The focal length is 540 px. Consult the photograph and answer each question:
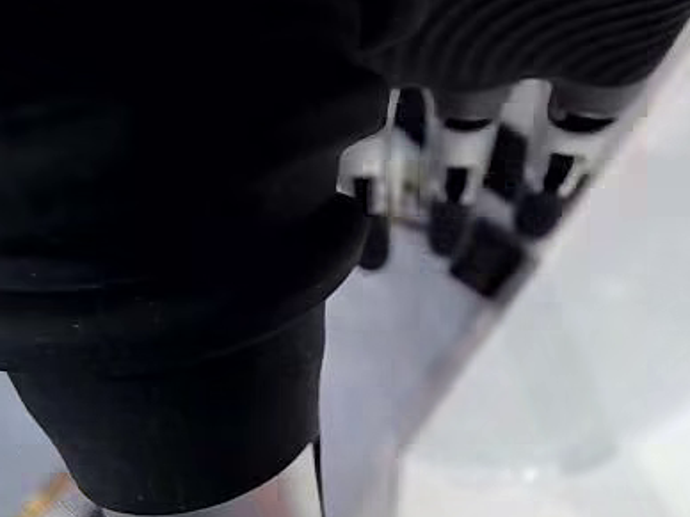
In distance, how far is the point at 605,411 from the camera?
1.214 feet

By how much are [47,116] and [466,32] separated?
0.152 feet

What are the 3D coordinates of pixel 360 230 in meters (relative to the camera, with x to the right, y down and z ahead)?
(0.002, -0.004, 0.074)

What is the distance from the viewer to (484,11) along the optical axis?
67 mm

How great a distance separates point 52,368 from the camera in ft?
0.202

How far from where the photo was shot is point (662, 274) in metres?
0.355

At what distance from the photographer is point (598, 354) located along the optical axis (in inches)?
14.63

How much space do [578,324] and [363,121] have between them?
1.176ft

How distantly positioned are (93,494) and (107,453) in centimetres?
1.0

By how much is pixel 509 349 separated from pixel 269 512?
1.136 feet

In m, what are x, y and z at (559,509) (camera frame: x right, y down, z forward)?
(0.160, 0.187, 0.369)

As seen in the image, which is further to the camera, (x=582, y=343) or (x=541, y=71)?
(x=582, y=343)

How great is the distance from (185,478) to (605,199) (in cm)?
36.5

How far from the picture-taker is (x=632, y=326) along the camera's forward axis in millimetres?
363

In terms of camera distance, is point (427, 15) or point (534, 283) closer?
point (427, 15)

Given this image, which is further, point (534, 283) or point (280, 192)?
point (534, 283)

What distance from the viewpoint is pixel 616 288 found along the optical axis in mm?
366

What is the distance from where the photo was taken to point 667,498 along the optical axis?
301 millimetres

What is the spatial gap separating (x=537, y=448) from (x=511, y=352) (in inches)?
3.13

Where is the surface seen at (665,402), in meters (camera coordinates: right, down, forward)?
(0.228, 0.101, 0.351)

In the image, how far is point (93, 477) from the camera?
0.234 ft
